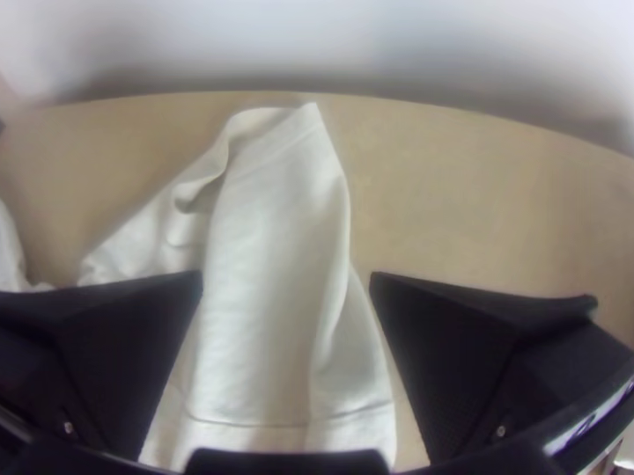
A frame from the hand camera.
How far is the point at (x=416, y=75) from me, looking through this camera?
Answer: 0.290 m
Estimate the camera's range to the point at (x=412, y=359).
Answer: 0.085 m
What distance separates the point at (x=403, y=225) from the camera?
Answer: 0.164 m
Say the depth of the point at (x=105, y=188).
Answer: 0.209 m
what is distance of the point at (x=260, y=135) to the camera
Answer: 0.194 m
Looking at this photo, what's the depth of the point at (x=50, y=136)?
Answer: 0.270 m
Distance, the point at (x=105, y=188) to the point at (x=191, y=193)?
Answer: 0.101 m
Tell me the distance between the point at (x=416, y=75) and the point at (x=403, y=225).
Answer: 0.223 m
